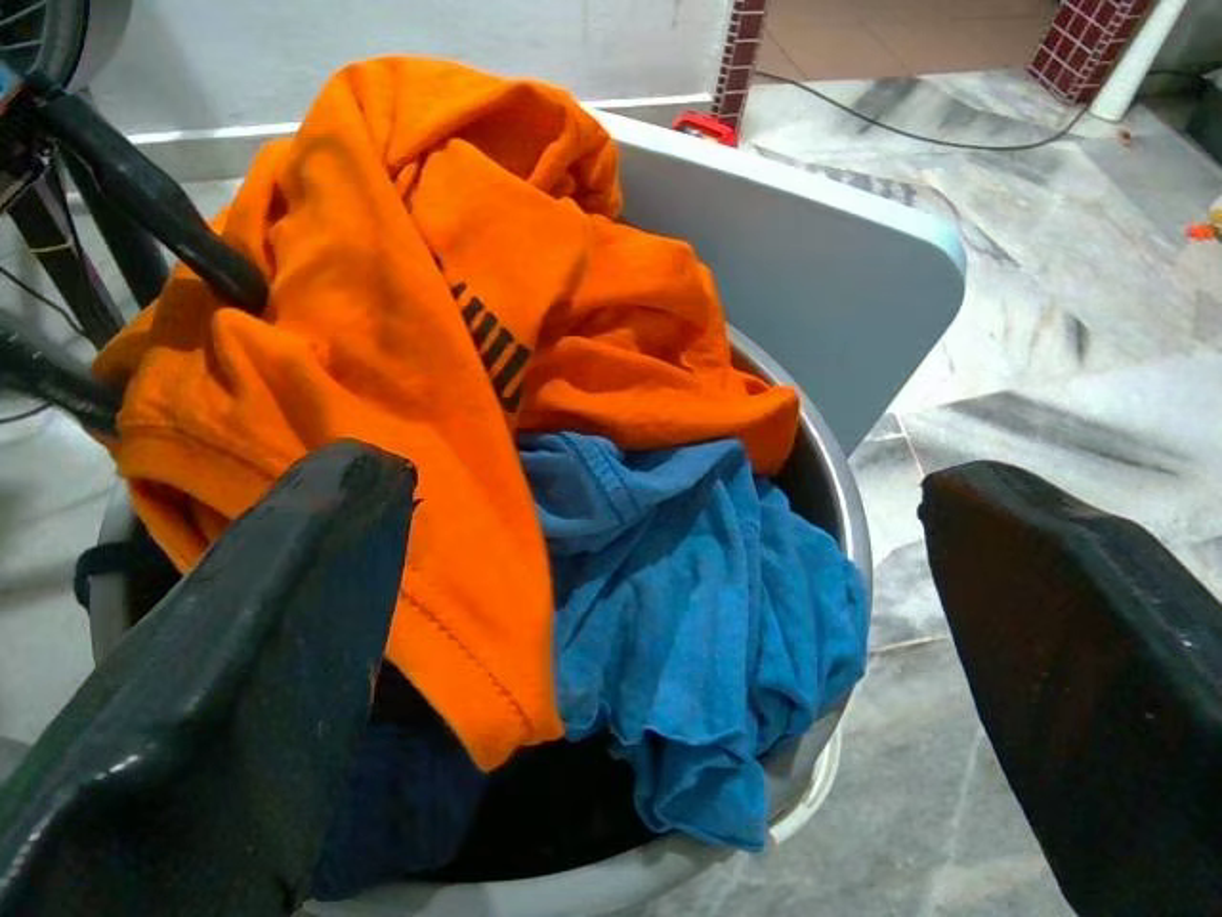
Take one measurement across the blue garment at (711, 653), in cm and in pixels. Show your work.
Physical size ≈ 13.3 cm
Edge pixels: (680, 447), (742, 847)
Size in the image = √((742 - 680)² + (847 - 447)²) = 405 px
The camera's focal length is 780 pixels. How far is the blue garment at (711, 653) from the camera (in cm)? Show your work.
Distance from the camera = focal length · physical size / size in the image = 780 · 13.3 / 405 = 25.6 cm
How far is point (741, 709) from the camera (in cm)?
25.2
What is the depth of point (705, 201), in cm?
39.6
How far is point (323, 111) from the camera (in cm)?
25.9
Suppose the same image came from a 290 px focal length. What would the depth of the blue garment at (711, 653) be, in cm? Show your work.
Distance from the camera = focal length · physical size / size in the image = 290 · 13.3 / 405 = 9.5 cm
